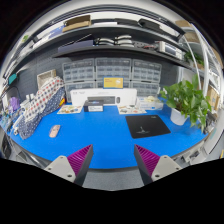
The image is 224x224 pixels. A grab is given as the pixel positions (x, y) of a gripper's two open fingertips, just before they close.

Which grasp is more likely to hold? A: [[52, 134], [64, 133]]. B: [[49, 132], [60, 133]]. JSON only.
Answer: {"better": "B", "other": "finger_hits_object"}

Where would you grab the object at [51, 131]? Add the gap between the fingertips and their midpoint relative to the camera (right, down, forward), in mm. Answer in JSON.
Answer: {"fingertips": [[49, 131], [60, 131]], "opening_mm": 88, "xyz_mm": [-341, 118, 431]}

